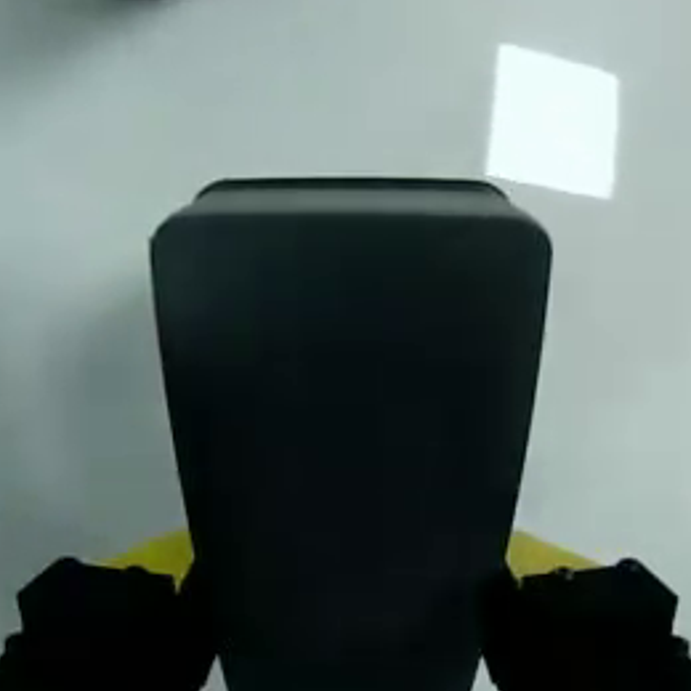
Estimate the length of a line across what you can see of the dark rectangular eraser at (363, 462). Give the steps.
Real size ≈ 4.9 cm
Opposite edges: (176, 462), (522, 462)
Size in the image = 522 - 176 = 346 px
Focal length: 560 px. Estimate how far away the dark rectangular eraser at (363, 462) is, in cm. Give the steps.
Depth = focal length × real size / size in the image = 560 × 4.9 / 346 = 7.9 cm
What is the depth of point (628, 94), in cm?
14.9
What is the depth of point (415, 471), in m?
0.07
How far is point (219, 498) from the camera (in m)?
0.08
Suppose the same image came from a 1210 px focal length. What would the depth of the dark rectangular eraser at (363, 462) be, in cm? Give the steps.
Depth = focal length × real size / size in the image = 1210 × 4.9 / 346 = 17.1 cm
